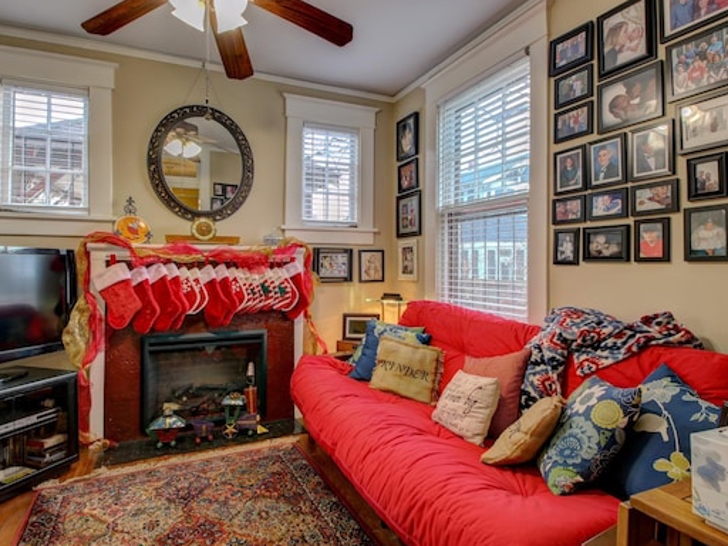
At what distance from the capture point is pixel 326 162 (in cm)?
388

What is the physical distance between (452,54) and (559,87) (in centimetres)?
107

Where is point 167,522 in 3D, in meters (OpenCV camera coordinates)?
(-0.91, 1.15, 2.07)

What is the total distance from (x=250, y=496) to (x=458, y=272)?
2.01m

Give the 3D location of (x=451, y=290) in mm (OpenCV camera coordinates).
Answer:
(662, 134, 3396)

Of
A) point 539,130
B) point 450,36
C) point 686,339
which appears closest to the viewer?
point 686,339

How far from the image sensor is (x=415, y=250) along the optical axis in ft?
12.3

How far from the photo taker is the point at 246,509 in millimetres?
2175

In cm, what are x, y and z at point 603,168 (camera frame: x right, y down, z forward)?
(117, -51, 219)

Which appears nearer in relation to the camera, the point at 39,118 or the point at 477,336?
the point at 477,336

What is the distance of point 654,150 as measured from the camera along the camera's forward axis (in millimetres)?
1959

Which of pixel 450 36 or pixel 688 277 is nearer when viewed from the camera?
pixel 688 277

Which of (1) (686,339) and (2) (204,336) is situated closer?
(1) (686,339)

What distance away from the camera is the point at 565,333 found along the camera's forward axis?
200 centimetres

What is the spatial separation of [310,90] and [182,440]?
292cm

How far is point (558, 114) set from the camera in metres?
2.43

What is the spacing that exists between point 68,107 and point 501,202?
9.97 ft

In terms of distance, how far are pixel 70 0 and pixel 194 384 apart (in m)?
2.60

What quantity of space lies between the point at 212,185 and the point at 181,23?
1114 millimetres

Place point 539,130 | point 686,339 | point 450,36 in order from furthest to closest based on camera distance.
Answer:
1. point 450,36
2. point 539,130
3. point 686,339

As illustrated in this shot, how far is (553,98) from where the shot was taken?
2.46 meters

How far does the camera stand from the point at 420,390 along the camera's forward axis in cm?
247

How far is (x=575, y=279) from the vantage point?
93.4 inches
